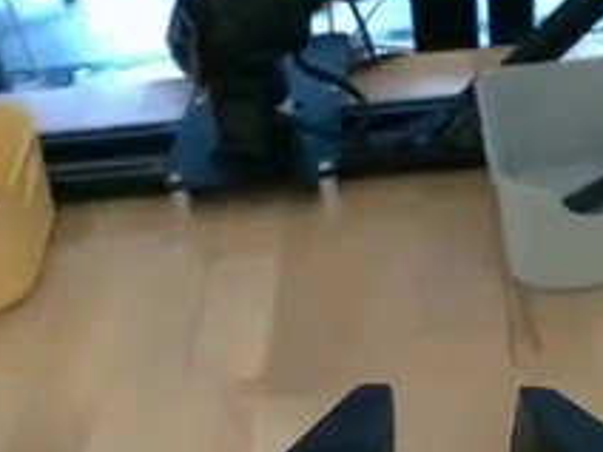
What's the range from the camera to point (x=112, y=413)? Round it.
53 cm
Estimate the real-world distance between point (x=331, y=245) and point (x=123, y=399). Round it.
17 cm
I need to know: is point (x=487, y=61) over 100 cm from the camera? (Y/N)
N
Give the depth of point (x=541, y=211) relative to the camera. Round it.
51 cm
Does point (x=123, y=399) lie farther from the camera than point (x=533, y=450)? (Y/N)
Y
